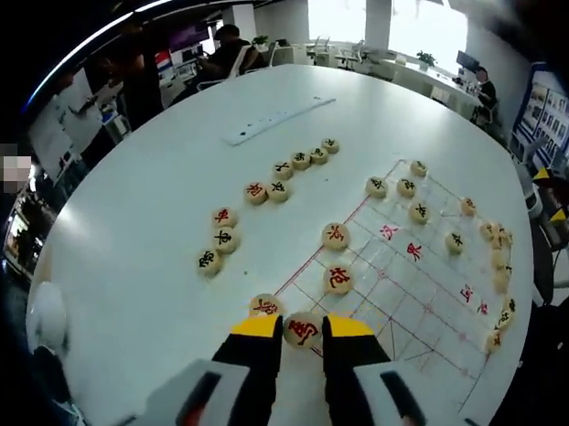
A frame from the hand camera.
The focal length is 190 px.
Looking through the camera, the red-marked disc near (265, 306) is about 0.142 meters away.
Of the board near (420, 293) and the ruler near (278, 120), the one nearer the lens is the board.
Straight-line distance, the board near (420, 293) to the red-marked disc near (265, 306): 0.145 meters.
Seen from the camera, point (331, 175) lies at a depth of 0.241 meters.
